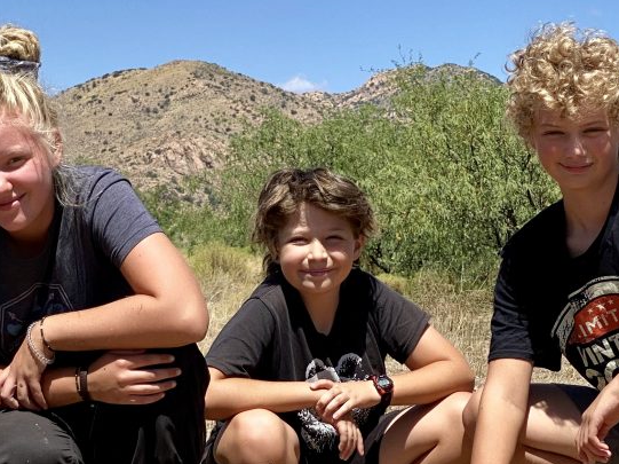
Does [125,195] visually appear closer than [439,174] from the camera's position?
Yes

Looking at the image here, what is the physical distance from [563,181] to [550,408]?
743mm

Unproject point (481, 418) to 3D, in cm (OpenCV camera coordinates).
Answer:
(51, 56, 359)

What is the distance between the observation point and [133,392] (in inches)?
130

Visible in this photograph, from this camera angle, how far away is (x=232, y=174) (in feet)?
81.2

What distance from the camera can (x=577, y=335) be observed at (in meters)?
3.65

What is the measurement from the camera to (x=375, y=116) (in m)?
22.9

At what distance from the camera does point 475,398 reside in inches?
153

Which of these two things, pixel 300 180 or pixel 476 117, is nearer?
pixel 300 180

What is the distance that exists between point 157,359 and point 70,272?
0.39 metres

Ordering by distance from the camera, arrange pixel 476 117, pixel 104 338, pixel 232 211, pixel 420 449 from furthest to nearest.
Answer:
pixel 232 211 → pixel 476 117 → pixel 420 449 → pixel 104 338

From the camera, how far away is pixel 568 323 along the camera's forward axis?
3654 mm

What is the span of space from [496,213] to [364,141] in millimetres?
7273

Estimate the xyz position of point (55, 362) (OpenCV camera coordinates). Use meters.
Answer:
(-0.75, 0.38, 3.43)

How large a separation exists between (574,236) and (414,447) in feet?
2.91

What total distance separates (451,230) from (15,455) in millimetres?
12541

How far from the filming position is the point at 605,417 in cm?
342

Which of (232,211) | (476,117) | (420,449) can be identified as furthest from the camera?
(232,211)

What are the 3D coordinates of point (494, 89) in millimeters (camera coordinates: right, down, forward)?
(2613, -2013, 16775)

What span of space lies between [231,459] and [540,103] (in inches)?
57.9

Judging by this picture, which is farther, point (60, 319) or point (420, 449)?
point (420, 449)

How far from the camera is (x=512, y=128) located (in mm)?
3876

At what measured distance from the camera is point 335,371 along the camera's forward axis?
403cm
